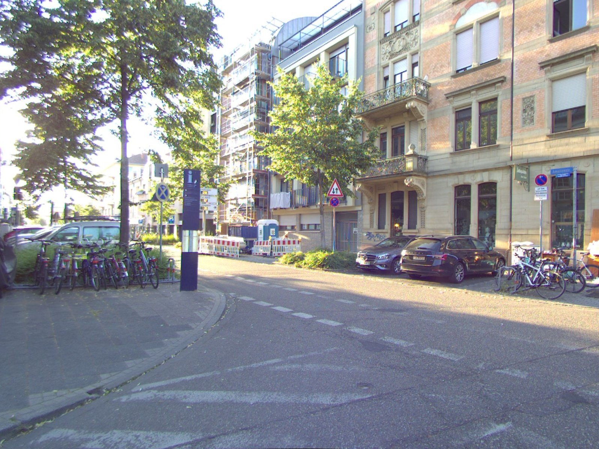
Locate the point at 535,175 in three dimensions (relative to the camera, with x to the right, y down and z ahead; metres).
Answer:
(8.31, -1.67, 12.93)

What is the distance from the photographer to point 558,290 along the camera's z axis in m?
9.27

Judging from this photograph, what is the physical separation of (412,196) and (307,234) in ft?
30.8

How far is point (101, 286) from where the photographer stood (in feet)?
28.8

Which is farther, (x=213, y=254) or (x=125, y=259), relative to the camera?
(x=213, y=254)

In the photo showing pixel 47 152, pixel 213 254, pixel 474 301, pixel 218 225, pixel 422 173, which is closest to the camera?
pixel 474 301

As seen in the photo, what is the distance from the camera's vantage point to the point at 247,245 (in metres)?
26.1

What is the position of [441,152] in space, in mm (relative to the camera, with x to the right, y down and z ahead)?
(7246, -3557, 18765)

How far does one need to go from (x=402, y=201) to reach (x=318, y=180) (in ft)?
19.4

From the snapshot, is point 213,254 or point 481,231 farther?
point 213,254

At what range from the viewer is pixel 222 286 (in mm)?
9714

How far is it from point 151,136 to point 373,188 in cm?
1303

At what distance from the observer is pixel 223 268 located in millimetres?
14148

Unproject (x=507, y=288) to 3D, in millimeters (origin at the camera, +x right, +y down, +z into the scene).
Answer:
(5607, 1645, 9850)

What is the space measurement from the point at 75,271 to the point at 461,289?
31.7 feet

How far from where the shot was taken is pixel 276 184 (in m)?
30.8

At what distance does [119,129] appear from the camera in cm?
1216

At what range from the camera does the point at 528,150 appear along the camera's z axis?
15433 millimetres

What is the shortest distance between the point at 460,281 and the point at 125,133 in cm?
1350

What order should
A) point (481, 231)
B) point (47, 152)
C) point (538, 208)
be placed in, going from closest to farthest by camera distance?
point (47, 152) < point (538, 208) < point (481, 231)

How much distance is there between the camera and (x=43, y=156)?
10.7 metres

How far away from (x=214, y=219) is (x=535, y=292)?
30.1 meters

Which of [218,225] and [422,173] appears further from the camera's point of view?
[218,225]
